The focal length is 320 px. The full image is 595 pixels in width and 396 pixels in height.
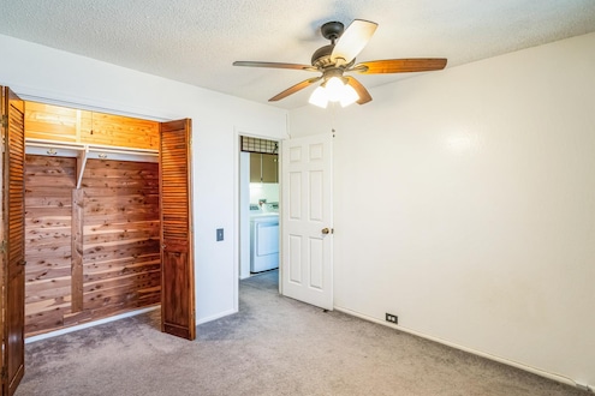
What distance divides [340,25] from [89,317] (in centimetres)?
363

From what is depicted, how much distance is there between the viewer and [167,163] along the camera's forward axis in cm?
303

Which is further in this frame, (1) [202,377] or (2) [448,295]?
(2) [448,295]

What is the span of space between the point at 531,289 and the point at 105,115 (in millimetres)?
4066

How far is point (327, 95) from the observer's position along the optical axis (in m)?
2.16

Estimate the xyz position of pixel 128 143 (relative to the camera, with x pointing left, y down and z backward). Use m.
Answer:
(1.80, -0.58, -3.26)

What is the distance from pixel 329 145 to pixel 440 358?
7.69ft

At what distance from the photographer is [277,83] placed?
3196mm

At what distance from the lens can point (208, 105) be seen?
339cm

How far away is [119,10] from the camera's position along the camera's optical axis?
190cm

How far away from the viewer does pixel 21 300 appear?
2199 mm

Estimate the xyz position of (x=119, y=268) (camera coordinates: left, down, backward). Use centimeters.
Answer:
(203, 80, -349)

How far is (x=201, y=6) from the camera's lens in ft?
6.20

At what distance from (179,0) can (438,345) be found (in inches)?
132

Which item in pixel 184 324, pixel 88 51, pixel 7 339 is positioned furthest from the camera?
pixel 184 324

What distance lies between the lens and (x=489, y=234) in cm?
275

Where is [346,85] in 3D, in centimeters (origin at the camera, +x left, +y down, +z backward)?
(-31, -74, -213)

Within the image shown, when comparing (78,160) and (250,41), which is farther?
(78,160)

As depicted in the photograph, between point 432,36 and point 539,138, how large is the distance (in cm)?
112

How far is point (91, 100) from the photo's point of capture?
2.55 m

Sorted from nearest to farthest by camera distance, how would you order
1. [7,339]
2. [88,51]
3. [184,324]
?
[7,339] < [88,51] < [184,324]

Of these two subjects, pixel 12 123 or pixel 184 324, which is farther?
pixel 184 324

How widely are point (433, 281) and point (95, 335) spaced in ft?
10.8
